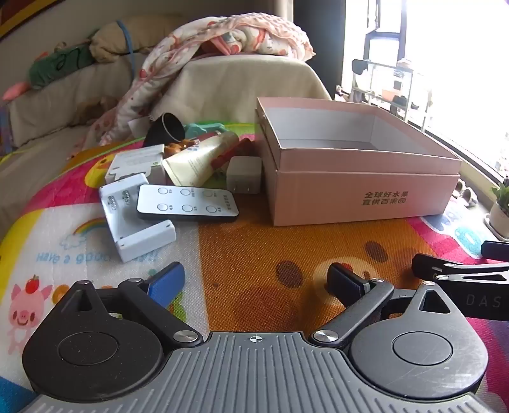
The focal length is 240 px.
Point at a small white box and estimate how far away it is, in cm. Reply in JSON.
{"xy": [136, 237], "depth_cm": 15.6}
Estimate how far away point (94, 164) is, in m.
0.292
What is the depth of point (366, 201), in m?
0.184
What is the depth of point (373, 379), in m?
0.040
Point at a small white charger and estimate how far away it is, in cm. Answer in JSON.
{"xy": [244, 169], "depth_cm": 23.1}
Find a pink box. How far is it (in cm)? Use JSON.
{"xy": [338, 161], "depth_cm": 16.2}
